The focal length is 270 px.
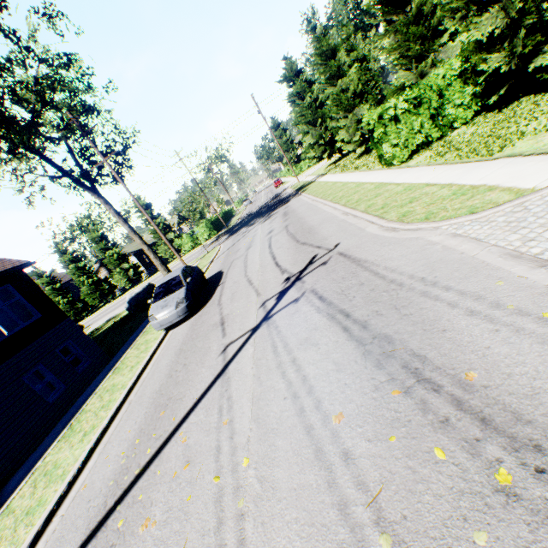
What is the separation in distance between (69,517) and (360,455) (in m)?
5.38

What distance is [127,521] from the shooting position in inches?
156

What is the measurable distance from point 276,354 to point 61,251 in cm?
4724

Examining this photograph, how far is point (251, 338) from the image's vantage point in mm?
6629

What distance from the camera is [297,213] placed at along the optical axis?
59.2 ft

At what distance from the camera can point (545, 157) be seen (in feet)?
19.6

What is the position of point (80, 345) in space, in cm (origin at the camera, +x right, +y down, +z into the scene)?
(-1051, 387, 1484)

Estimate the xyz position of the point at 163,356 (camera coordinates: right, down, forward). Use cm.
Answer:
(-369, 275, 911)

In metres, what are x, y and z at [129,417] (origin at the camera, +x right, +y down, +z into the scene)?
(-3.55, 3.53, 6.73)

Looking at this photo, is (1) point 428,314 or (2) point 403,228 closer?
(1) point 428,314

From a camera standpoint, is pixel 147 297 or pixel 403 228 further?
pixel 147 297

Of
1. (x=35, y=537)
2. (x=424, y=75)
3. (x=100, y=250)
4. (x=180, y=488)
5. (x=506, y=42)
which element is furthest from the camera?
(x=100, y=250)

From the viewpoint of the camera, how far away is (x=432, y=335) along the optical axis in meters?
3.74

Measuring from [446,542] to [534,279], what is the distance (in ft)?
10.7

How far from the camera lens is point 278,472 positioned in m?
3.30

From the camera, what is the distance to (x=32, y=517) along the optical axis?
519 centimetres

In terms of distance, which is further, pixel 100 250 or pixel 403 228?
pixel 100 250

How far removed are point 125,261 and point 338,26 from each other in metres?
84.7

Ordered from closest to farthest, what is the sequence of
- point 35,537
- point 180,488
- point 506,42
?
point 180,488 < point 35,537 < point 506,42

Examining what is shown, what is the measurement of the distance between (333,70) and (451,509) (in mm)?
25784

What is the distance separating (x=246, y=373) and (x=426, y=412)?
3.40 metres

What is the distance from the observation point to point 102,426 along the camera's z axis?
6.86 m

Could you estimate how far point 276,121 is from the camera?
54.2 meters
